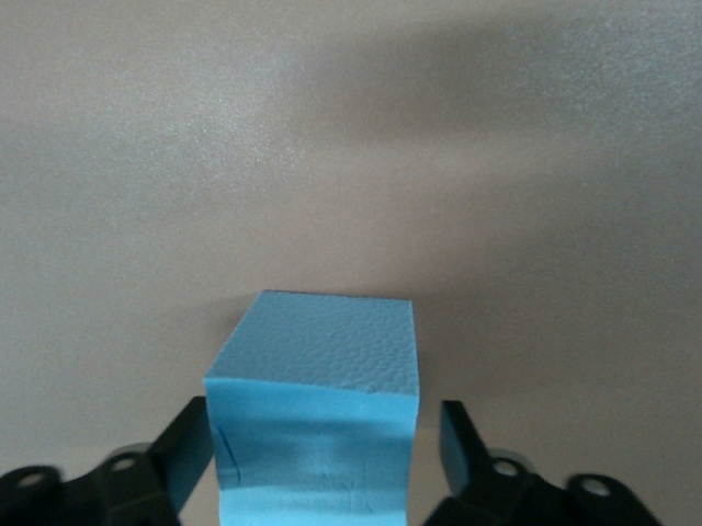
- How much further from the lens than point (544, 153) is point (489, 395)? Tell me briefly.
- Just about 1.2 inches.
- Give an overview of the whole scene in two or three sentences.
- A light blue block with a textured top sits between the two black jaws of a gripper. Behind it is a plain greyish-beige surface with soft shadows and shiny patches. Nothing else is in view.
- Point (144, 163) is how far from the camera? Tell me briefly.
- That's 5.9 inches.
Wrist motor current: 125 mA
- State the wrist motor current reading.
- The wrist motor current is 125 mA.
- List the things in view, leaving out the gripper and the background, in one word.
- Block
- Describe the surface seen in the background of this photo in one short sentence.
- It is a plain, smooth greyish-beige surface with a slight sheen.
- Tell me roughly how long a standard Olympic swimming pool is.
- A standard Olympic swimming pool is 50 metres long.
